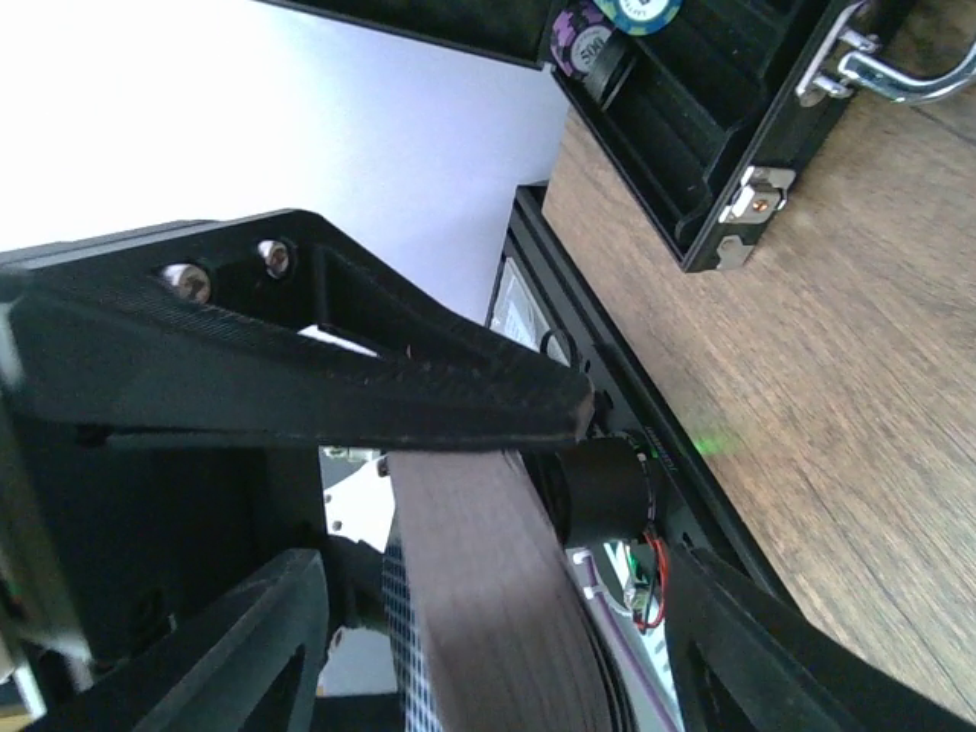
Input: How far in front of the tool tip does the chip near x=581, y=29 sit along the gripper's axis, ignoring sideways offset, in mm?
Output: Roughly 325 millimeters ahead of the tips.
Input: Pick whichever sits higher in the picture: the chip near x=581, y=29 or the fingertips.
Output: In the picture, the chip near x=581, y=29 appears higher than the fingertips.
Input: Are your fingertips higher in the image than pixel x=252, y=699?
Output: Yes.
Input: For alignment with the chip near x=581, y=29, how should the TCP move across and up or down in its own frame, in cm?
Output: The gripper should go 5.1 centimeters to the right and 10.3 centimeters up.
